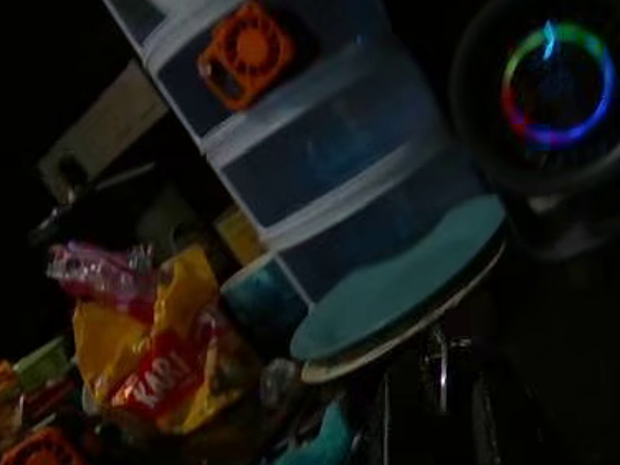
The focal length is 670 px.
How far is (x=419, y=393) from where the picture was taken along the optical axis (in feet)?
0.289

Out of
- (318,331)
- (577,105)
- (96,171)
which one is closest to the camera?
(577,105)

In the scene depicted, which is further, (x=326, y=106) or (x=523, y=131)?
(x=326, y=106)

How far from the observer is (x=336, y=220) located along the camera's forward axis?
0.639 metres

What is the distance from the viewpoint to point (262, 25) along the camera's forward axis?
0.586m

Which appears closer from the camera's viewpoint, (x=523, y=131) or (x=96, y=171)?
(x=523, y=131)

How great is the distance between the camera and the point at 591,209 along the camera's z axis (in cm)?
44.2

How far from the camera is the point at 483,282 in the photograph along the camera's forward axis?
0.514 meters

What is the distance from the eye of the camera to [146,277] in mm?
673

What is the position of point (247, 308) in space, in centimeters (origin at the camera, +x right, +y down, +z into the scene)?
(-7.1, 8.8, 78.9)

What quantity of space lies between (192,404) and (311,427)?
7.77 inches

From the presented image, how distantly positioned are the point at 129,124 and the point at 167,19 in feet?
1.311

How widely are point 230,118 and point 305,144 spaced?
0.234 ft

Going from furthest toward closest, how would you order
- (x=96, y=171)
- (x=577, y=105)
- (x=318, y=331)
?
1. (x=96, y=171)
2. (x=318, y=331)
3. (x=577, y=105)

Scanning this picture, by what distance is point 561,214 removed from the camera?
17.91 inches

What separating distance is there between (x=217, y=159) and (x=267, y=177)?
53mm

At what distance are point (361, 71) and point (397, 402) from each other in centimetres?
56.2

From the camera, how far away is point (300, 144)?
62.6cm

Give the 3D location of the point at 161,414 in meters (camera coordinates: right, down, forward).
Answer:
(-0.139, 0.172, 0.643)

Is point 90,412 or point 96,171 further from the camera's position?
point 96,171

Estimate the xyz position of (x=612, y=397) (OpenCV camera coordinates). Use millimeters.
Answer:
(149, 82, 313)

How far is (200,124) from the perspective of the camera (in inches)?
26.03

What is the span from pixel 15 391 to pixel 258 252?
44.8cm
